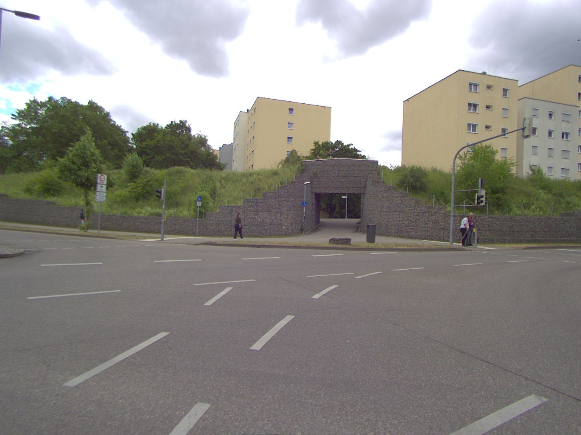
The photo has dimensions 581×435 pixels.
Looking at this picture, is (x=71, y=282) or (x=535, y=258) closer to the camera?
(x=71, y=282)

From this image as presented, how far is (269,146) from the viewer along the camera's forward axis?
66495mm

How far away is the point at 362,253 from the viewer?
13973 mm

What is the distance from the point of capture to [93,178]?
21630 mm

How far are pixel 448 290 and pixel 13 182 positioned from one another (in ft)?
163

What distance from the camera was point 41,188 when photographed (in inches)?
1469

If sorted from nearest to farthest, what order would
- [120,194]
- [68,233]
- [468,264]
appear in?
[468,264]
[68,233]
[120,194]

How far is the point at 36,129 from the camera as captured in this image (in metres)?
54.4

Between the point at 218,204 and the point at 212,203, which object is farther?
the point at 212,203

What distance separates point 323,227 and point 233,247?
52.1 ft

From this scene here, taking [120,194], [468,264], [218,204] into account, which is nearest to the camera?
[468,264]

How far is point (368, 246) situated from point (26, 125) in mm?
59075

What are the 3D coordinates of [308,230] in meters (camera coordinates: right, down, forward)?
(1.35, 0.99, 28.07)

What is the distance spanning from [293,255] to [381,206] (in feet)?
52.7

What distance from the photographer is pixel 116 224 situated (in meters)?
29.8

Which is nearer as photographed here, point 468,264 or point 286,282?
point 286,282

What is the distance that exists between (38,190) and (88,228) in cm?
1624

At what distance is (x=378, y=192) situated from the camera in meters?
27.9

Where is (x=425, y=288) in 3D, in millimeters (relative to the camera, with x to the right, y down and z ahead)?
(2868, 1460, 7756)

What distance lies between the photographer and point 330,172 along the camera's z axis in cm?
3284

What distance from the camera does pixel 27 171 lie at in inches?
1709

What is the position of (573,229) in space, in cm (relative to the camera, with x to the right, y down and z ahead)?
(2042, 86, 2687)

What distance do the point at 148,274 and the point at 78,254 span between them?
4.89m
